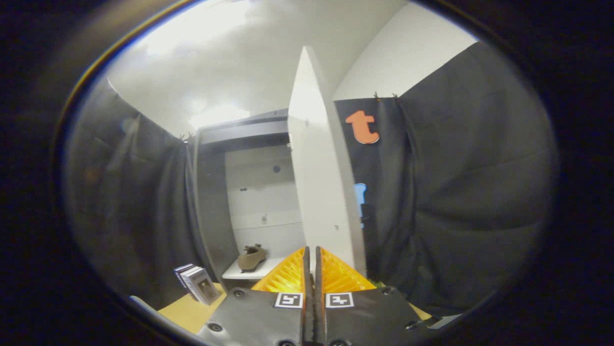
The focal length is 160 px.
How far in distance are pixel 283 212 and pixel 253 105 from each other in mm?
2110

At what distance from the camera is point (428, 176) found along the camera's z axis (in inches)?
29.57

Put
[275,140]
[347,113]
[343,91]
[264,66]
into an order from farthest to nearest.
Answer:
[343,91] > [264,66] > [347,113] > [275,140]

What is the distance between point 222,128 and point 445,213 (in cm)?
113.0

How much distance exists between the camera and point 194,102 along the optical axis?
66.72 inches

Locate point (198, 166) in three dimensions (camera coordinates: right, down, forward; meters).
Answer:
(-0.373, -0.030, 0.479)

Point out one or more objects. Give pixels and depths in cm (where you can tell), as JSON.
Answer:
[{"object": "grey-framed shoe cabinet", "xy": [211, 206], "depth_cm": 52.8}, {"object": "brown shoe", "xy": [251, 257], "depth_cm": 47.5}, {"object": "tall white shoe cabinet door", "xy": [319, 186]}, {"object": "light wooden desk", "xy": [191, 311]}]

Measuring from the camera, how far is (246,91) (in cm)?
193.0

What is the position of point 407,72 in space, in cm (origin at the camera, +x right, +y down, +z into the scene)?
(72.0, -88.4, 81.8)

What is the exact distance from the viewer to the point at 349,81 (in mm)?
1794

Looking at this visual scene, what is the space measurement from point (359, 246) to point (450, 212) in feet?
2.642

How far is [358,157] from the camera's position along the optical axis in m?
0.935

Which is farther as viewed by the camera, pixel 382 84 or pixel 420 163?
pixel 382 84

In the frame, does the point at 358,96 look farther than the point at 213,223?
Yes

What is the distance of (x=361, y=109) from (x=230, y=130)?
0.842 m

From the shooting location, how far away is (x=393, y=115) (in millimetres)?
943

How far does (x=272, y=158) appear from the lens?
2.694 ft

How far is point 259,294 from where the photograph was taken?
0.061 metres
